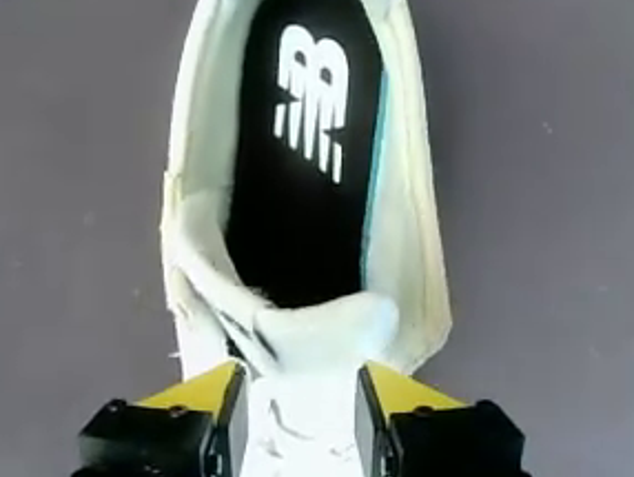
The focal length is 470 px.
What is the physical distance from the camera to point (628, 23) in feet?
0.663

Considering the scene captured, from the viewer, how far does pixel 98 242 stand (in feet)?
0.744

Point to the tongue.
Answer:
(307, 458)

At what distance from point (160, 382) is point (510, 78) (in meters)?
0.248

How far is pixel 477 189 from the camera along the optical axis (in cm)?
22.4

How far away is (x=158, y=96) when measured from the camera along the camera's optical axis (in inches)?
8.24

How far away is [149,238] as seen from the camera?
0.743 feet

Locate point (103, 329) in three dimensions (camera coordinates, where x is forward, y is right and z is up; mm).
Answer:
(239, -118, -53)

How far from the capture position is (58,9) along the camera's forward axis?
19.6cm

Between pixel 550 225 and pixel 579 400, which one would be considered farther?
pixel 579 400

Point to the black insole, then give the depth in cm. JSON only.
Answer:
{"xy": [307, 125], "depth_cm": 17.6}

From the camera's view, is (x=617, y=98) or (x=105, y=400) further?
(x=105, y=400)

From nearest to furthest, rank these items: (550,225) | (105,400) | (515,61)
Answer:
(515,61) < (550,225) < (105,400)

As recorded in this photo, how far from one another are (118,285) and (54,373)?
0.083 metres

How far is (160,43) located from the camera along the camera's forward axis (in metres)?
0.203

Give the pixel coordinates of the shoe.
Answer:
(406, 282)

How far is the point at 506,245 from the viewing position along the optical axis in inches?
9.09

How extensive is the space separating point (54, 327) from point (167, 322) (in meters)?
0.073

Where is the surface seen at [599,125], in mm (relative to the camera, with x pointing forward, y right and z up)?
(217, 155, 58)

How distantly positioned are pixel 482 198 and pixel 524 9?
10.1 centimetres
